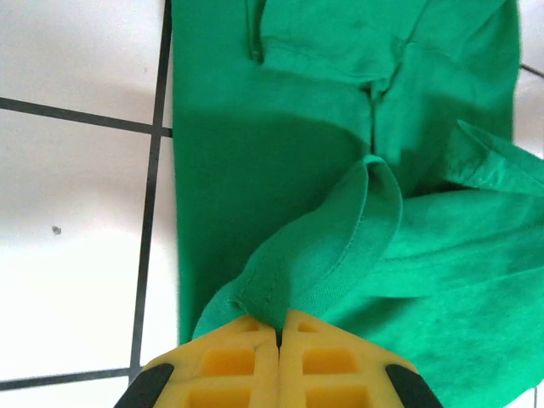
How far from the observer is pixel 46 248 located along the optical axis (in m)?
0.12

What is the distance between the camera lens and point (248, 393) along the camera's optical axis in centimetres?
5.7

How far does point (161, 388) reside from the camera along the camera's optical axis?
57mm

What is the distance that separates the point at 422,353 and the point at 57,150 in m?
0.20

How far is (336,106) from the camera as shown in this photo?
169mm

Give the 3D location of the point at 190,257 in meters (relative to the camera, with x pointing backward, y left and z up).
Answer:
(-0.145, 0.034, -0.022)

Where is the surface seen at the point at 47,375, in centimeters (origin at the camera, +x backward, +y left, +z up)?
(-12.4, 8.3, -6.3)

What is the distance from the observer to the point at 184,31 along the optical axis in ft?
0.46

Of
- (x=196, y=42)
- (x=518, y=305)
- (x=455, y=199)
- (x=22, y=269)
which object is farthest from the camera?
(x=518, y=305)

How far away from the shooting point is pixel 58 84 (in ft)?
0.41

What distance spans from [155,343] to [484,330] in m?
0.18

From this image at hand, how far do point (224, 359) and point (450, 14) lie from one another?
0.24 meters

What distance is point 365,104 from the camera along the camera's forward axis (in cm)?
17.4

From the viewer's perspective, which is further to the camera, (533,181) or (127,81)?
(533,181)

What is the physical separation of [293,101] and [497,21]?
0.546 ft

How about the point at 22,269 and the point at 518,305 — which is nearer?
the point at 22,269

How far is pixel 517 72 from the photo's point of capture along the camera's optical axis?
23.4 cm

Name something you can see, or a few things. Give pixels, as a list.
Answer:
- hem (319,255)
